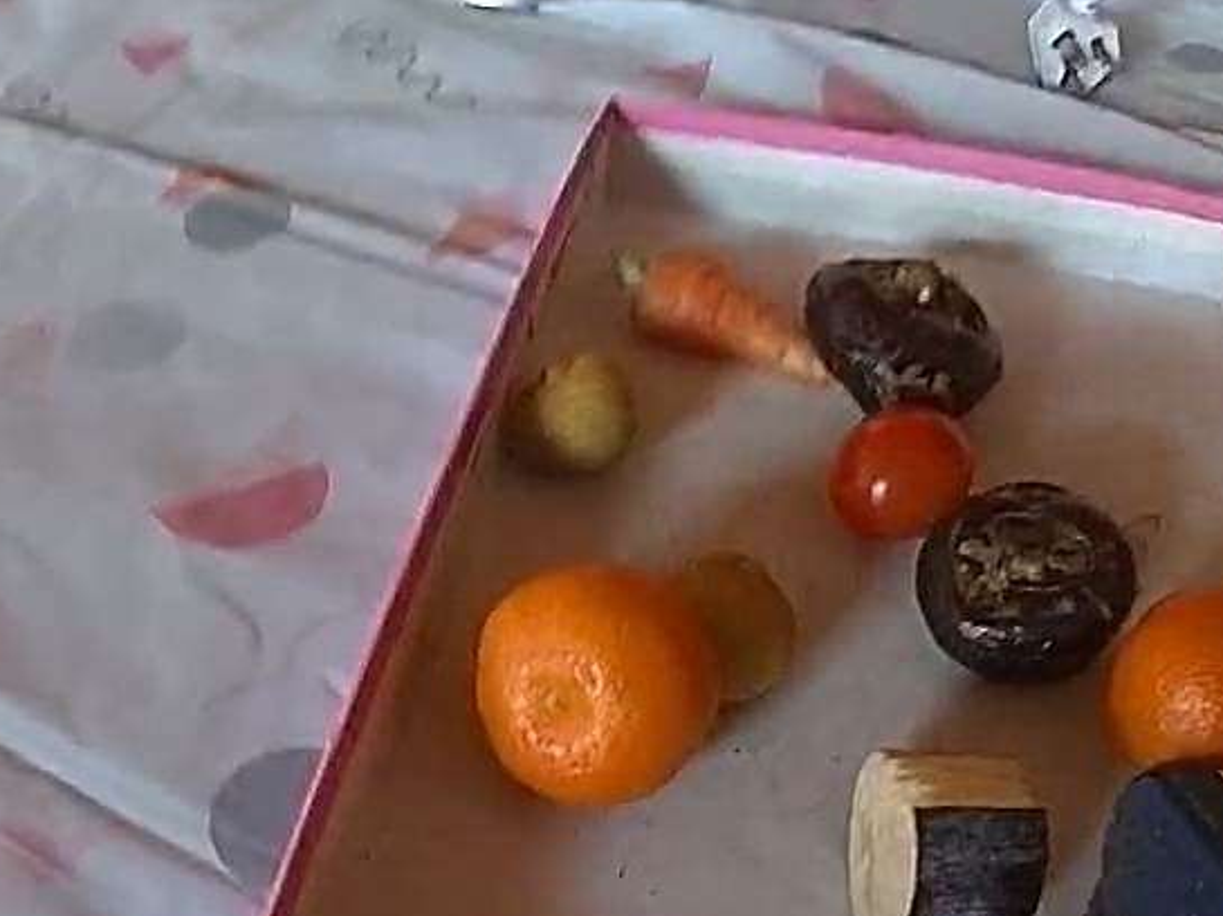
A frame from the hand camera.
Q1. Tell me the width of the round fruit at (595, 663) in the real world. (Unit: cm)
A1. 4.0 cm

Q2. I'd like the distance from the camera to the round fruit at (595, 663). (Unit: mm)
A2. 214 mm

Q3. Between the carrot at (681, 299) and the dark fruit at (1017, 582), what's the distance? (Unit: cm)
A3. 11.0 cm

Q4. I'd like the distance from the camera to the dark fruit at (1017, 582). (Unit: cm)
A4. 24.4 cm

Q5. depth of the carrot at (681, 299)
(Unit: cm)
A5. 32.1 cm

